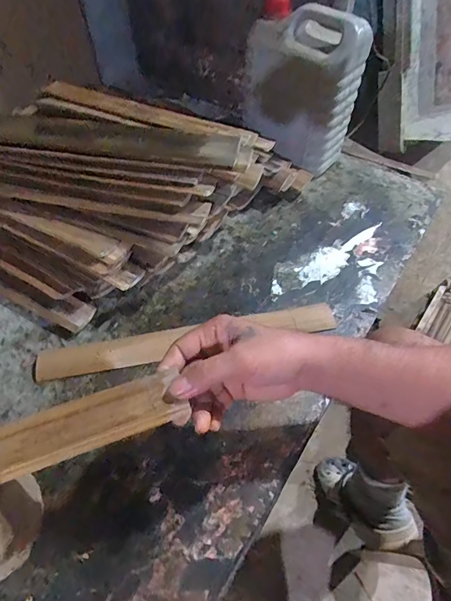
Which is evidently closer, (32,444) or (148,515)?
(32,444)

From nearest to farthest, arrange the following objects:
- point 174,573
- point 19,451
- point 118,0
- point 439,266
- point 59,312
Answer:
1. point 19,451
2. point 174,573
3. point 59,312
4. point 118,0
5. point 439,266

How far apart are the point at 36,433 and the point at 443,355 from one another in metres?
0.353

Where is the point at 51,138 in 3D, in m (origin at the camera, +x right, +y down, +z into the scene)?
(-0.240, -0.225, 0.542)

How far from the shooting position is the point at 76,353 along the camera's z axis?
0.480m

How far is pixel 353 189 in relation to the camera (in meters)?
0.667

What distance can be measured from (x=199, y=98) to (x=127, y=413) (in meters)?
0.698

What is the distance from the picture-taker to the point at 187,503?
38.3cm

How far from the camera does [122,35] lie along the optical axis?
809 millimetres

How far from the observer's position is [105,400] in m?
0.318

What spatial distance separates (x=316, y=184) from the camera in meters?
0.680

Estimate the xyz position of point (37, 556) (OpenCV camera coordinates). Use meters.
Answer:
(-0.168, 0.229, 0.359)

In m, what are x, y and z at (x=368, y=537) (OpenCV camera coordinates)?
(0.256, 0.423, 0.709)

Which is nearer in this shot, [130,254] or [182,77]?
[130,254]

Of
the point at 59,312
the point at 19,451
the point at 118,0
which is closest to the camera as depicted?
the point at 19,451

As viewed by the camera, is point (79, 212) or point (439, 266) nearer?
point (79, 212)

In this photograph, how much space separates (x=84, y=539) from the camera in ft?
1.205

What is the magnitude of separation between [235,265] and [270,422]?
231 mm

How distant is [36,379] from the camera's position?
465 millimetres

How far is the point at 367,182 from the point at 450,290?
1.466ft

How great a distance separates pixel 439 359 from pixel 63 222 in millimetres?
463

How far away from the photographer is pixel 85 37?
2.620 feet

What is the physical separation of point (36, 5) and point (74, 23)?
0.257 feet
